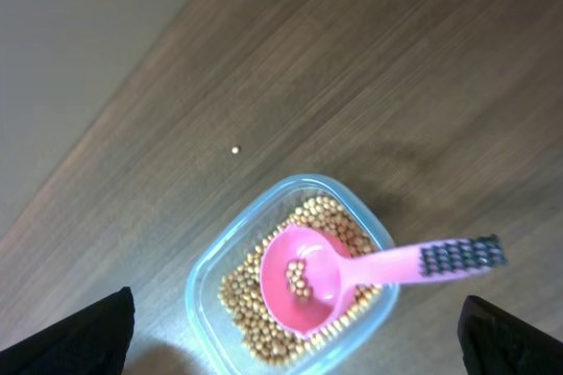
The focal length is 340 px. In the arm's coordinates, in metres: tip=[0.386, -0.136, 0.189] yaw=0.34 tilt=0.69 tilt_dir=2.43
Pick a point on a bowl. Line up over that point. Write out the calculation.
Bowl: pixel (266, 213)
Where the gripper would land: (372, 274)
Offset right in the image ≈ -0.080 m
Offset up in the image ≈ 0.040 m
Image right, in the arm's axes = (cos(yaw), sin(yaw)) = (cos(0.34), sin(0.34)) = (0.943, 0.333)
Image up, in the arm's axes = (-sin(yaw), cos(yaw)) = (-0.333, 0.943)
Move = offset right × image right + offset up × image up = -0.080 × (0.943, 0.333) + 0.040 × (-0.333, 0.943) = (-0.089, 0.011) m
Goal = tip + move = (0.386, -0.136) + (-0.089, 0.011) = (0.297, -0.125) m
Distance to move = √((-0.089)² + 0.011²) = 0.090 m
Lined up already (within 0.02 m)? 0.090 ≥ 0.02, so no
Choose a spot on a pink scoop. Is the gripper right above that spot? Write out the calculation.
Pink scoop: pixel (396, 266)
Where the gripper would land: (372, 274)
Offset right in the image ≈ 0.015 m
Offset up in the image ≈ 0.005 m
Image right, in the arm's axes = (cos(yaw), sin(yaw)) = (cos(0.34), sin(0.34)) = (0.943, 0.333)
Image up, in the arm's axes = (-sin(yaw), cos(yaw)) = (-0.333, 0.943)
Move = offset right × image right + offset up × image up = 0.015 × (0.943, 0.333) + 0.005 × (-0.333, 0.943) = (0.012, 0.010) m
Goal = tip + move = (0.386, -0.136) + (0.012, 0.010) = (0.398, -0.126) m
Distance to move = √(0.012² + 0.010²) = 0.016 m
Lined up (within 0.02 m)? 0.016 < 0.02, so yes
